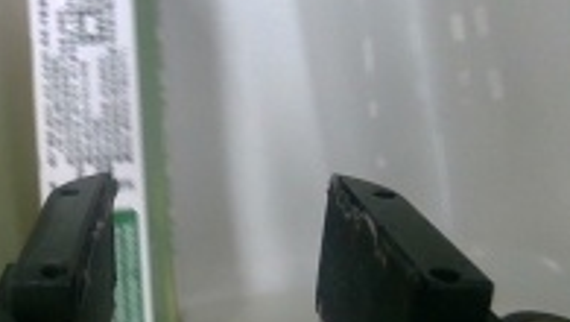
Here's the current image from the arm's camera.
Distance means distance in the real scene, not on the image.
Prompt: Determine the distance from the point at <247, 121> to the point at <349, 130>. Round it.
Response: about 4 centimetres

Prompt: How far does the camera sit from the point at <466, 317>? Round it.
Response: about 8 centimetres

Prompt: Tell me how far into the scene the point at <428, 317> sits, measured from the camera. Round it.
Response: about 8 centimetres

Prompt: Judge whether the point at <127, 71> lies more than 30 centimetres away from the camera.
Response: no

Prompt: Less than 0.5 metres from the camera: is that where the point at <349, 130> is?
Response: yes

